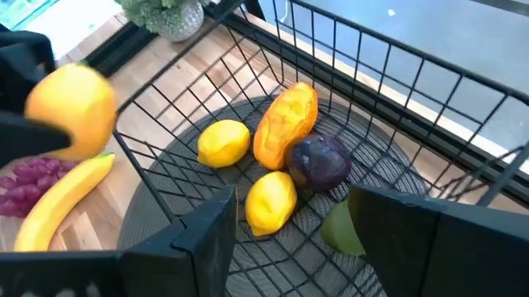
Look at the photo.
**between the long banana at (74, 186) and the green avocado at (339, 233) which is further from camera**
the long banana

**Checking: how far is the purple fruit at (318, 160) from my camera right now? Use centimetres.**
26.1 centimetres

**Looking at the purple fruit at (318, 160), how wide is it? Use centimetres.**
6.0 centimetres

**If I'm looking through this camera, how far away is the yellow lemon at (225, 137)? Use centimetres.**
32.1 centimetres

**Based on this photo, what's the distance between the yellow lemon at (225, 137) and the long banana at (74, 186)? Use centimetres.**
23.8 centimetres

